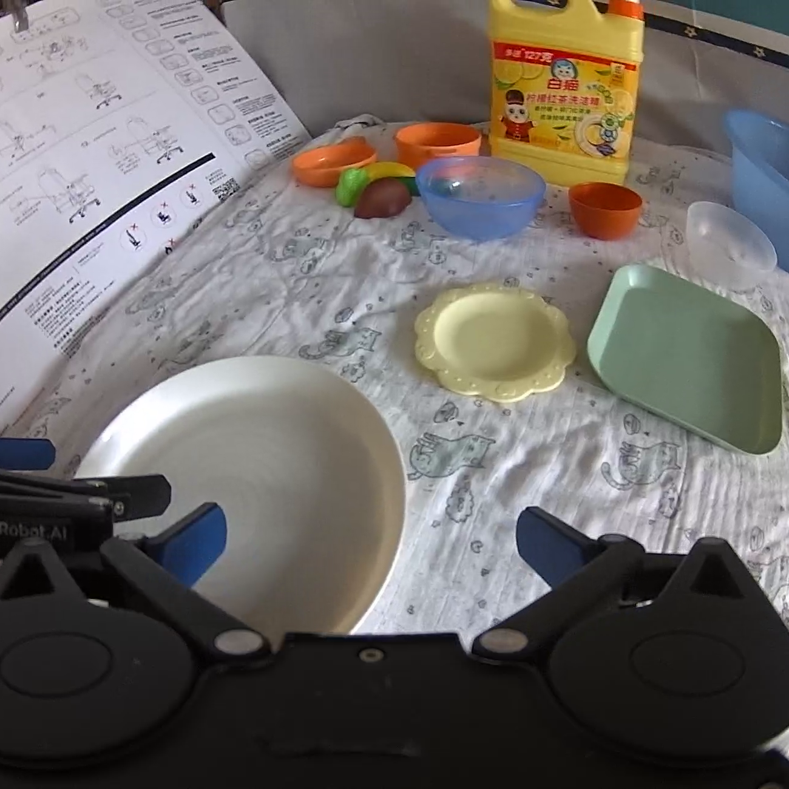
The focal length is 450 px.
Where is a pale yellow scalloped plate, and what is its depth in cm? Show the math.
Position in the image: (496, 343)
Opposite edges: (415, 325), (573, 359)
Size in the image = √((573 - 415)² + (359 - 325)²) = 162 px
Real size ≈ 9.8 cm
Depth = focal length · real size / size in the image = 450 · 9.8 / 162 = 27.2 cm
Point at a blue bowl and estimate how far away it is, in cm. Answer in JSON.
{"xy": [489, 184], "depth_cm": 36.6}
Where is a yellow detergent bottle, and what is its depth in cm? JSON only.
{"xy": [566, 67], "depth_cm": 29.7}
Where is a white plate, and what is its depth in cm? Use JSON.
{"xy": [300, 461], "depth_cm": 23.0}
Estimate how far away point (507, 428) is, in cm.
22.9
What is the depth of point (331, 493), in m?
0.213
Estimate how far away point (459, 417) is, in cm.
23.6
